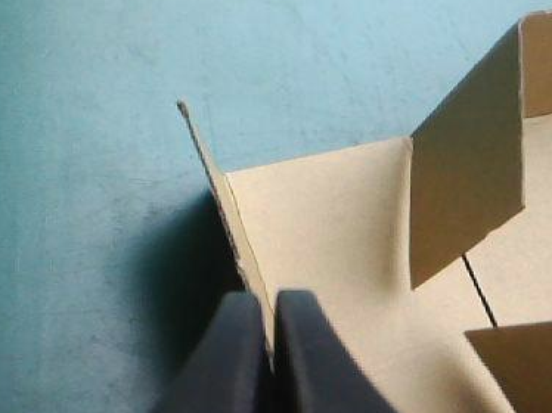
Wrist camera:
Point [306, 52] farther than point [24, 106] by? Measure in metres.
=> Point [306, 52] is farther by 0.061 meters.
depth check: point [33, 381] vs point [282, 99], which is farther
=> Point [282, 99], it's more distant.
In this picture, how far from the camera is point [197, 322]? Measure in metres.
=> Roughly 0.318 meters.
